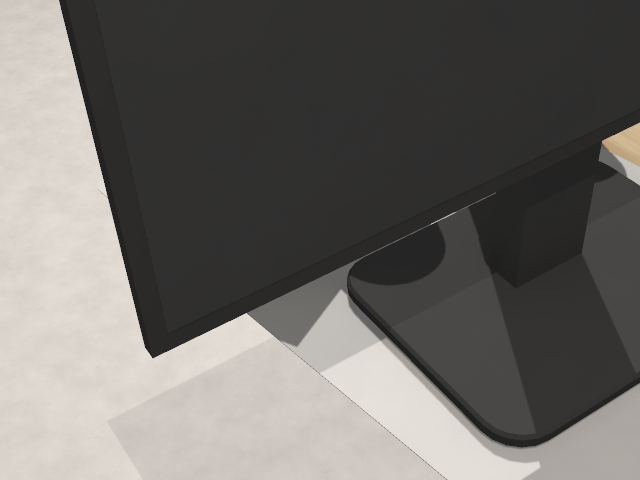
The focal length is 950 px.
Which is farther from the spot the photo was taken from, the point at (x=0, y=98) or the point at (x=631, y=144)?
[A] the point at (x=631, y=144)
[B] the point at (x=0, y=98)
B
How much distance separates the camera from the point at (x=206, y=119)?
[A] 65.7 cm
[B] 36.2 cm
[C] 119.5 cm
B
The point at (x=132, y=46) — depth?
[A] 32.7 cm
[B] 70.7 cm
A
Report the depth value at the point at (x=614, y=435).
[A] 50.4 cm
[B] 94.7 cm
A
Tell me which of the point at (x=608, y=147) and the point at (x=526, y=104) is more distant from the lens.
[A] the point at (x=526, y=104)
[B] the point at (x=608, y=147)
B
